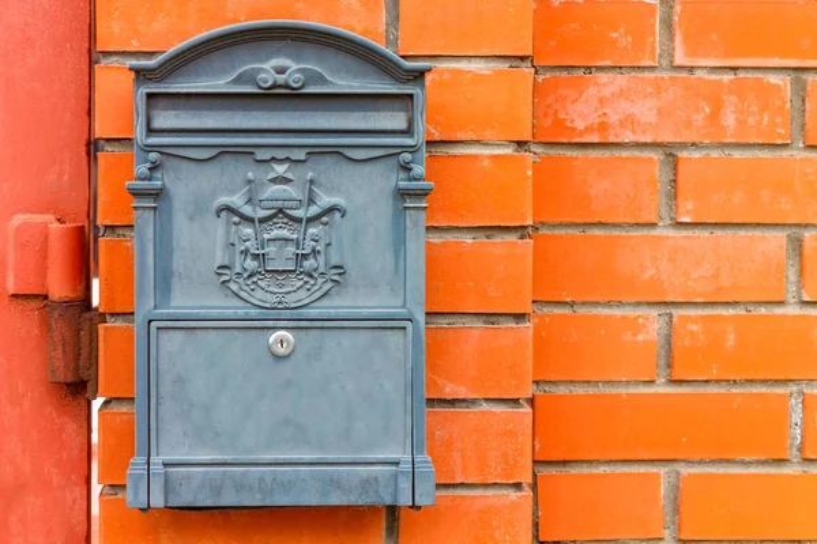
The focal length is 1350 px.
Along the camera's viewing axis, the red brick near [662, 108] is 1.3m out.
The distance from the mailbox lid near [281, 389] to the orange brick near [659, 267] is 0.4m.
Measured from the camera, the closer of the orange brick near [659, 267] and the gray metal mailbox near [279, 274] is the gray metal mailbox.
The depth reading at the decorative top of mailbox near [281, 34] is 1.1m.
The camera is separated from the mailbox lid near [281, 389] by 1.1m.
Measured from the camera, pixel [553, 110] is 1.3m away.
